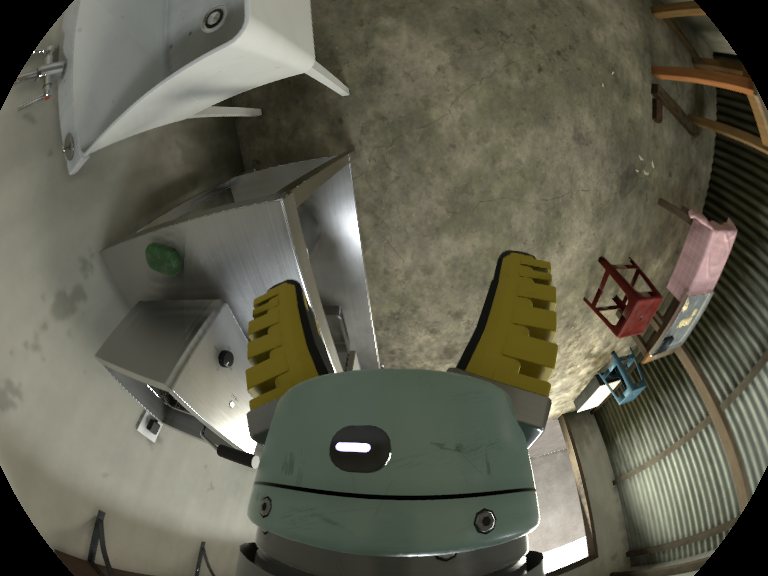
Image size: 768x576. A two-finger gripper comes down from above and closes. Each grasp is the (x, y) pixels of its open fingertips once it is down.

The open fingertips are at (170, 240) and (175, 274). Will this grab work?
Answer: Yes

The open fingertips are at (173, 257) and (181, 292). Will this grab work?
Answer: No

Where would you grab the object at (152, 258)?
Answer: [[152, 237], [184, 265]]

